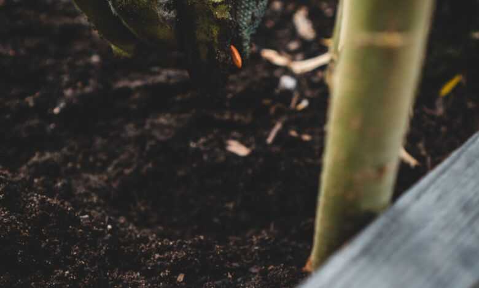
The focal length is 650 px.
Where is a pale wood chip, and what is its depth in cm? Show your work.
Pixel: (296, 64)
Edge pixels: (261, 56), (327, 64)
Size in the image = √((327 − 261)² + (64 − 56)²) = 66 px
Physical size ≈ 4.0 cm
Depth = focal length × physical size ÷ size in the image = 650 × 4.0 ÷ 66 = 39.4 cm
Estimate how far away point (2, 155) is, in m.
0.30
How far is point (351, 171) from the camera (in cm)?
17.8
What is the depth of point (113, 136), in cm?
32.8
